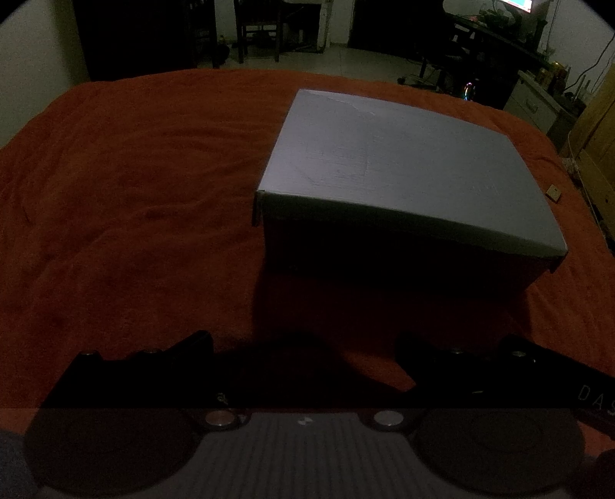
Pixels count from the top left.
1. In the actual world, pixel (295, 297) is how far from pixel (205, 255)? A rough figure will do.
About 123 mm.
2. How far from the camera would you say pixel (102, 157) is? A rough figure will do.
About 454 mm.
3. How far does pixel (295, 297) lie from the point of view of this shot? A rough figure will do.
About 307 mm.
